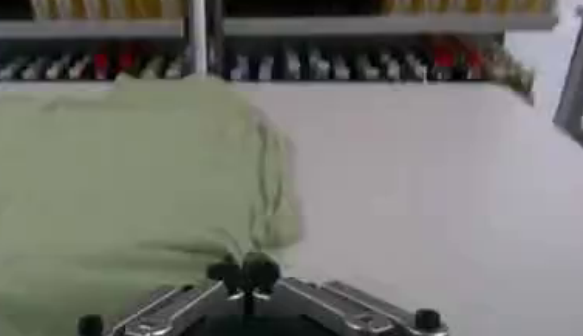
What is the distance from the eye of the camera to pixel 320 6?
1409 mm

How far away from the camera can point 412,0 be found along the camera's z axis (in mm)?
1398

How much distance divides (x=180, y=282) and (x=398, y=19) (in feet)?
3.903

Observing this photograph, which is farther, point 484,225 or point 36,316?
point 484,225

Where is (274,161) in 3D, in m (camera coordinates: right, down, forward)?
(-0.019, -0.006, 0.525)

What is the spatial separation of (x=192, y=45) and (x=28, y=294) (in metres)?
1.055

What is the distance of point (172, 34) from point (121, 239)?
1.080 m

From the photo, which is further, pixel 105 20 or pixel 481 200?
pixel 105 20

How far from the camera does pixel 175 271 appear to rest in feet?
1.204

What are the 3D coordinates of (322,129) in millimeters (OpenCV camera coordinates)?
(34, -45, 607)

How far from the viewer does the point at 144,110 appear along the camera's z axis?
64.2 cm

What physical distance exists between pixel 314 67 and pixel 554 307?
3.829 feet

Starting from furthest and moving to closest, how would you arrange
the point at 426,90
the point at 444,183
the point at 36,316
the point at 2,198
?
the point at 426,90 > the point at 444,183 > the point at 2,198 > the point at 36,316

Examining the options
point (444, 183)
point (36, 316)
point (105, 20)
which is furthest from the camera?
point (105, 20)

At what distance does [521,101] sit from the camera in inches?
27.81

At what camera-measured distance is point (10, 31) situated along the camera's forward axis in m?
1.331

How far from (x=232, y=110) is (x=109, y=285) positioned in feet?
1.114

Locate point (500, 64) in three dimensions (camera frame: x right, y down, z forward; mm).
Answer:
(582, -293, 1517)

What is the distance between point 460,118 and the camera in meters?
0.649

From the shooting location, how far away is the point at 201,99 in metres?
0.672

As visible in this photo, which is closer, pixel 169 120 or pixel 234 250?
pixel 234 250

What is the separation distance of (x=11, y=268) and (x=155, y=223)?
0.115 m

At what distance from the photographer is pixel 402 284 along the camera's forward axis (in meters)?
0.377
